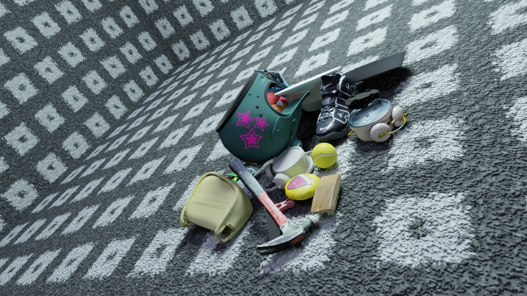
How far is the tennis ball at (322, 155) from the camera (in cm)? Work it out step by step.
Edges: (311, 155), (337, 155)
Physical size across the line of sight ≈ 6.7 cm
Size in pixels = 337 − 311 = 26 px
Focal length ≈ 380 px
Distance from the camera = focal length × physical size ÷ size in pixels = 380 × 6.7 ÷ 26 = 97.9 cm
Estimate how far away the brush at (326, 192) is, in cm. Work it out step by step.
Edges: (330, 175), (322, 215)
Physical size across the line of sight ≈ 9.2 cm
Size in pixels = √((330 − 322)² + (215 − 175)²) = 41 px
Distance from the camera = focal length × physical size ÷ size in pixels = 380 × 9.2 ÷ 41 = 85.3 cm
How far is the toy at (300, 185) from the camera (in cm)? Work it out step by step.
Edges: (284, 186), (316, 186)
Physical size across the line of sight ≈ 7.8 cm
Size in pixels = 316 − 284 = 32 px
Distance from the camera = focal length × physical size ÷ size in pixels = 380 × 7.8 ÷ 32 = 92.6 cm
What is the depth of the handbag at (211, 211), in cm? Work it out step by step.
Edges: (214, 171), (187, 226)
Physical size across the line of sight ≈ 17.0 cm
Size in pixels = √((214 − 187)² + (226 − 171)²) = 61 px
Distance from the camera = focal length × physical size ÷ size in pixels = 380 × 17.0 ÷ 61 = 105.9 cm
